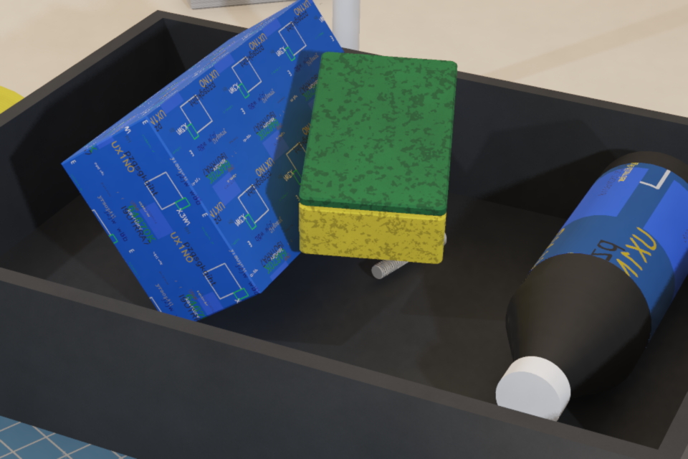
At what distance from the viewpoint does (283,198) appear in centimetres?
83.8

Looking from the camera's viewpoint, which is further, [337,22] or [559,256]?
[337,22]

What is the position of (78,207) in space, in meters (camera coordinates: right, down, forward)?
(-0.149, -0.012, 0.945)

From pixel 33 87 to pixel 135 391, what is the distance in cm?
40.9

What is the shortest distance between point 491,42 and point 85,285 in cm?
40.9

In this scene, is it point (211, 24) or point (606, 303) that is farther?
point (211, 24)

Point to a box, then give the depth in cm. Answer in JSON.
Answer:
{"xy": [213, 168], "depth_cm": 80.5}

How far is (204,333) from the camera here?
0.70 metres

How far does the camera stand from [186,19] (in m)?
1.00

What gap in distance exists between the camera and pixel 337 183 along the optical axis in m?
0.80

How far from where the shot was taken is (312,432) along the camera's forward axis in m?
0.70

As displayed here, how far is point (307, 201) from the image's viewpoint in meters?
0.79

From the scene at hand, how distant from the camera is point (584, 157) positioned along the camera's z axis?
0.92 meters

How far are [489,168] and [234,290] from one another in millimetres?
207

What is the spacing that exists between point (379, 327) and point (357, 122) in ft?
0.34

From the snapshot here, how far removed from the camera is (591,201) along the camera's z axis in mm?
837

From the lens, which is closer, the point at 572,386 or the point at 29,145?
the point at 572,386

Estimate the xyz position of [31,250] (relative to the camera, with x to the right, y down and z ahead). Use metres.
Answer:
(-0.167, 0.011, 0.903)

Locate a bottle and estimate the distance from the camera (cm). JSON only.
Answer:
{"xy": [599, 287], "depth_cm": 76.1}
